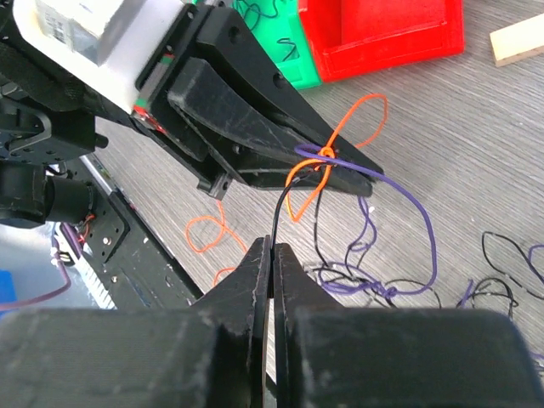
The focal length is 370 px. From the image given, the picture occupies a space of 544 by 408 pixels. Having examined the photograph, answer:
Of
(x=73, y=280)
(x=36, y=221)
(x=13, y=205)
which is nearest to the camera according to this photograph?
(x=13, y=205)

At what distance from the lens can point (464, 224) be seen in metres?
0.291

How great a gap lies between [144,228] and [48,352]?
1.568 feet

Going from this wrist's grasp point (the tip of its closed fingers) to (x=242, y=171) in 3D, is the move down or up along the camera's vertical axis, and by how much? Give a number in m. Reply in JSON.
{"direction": "up", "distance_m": 0.036}

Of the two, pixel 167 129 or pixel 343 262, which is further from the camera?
pixel 343 262

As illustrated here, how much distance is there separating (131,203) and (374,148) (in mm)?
343

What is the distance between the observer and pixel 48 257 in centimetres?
58.4

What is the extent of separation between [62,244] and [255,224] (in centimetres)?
35.0

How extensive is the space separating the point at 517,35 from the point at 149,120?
28.1cm

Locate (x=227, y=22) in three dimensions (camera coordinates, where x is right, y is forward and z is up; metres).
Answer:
(-0.020, 0.162, 0.080)

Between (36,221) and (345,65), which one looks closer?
(345,65)

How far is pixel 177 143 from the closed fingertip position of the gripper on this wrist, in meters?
0.075

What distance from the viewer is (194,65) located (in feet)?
0.519

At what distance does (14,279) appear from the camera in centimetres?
62.9

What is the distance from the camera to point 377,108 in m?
0.340

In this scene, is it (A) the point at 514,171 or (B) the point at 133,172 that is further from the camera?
(B) the point at 133,172

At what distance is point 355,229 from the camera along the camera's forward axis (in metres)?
0.337

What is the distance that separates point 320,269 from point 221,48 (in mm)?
239

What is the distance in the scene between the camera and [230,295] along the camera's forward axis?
87 millimetres

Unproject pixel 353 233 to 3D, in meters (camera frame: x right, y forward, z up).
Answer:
(0.075, 0.338, -0.027)

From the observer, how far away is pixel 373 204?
0.331 metres

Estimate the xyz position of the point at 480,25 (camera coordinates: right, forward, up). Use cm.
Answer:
(17.6, 30.3, 15.0)

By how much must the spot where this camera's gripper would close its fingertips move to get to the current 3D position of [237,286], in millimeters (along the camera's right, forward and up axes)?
(-9, -55, -4)

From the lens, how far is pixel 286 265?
0.109 metres

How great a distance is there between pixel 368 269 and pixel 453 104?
0.521 ft

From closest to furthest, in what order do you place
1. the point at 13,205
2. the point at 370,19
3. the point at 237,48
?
the point at 237,48 < the point at 370,19 < the point at 13,205

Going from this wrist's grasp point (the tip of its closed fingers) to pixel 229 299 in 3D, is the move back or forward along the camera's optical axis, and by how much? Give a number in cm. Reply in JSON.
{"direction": "back", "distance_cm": 6.5}
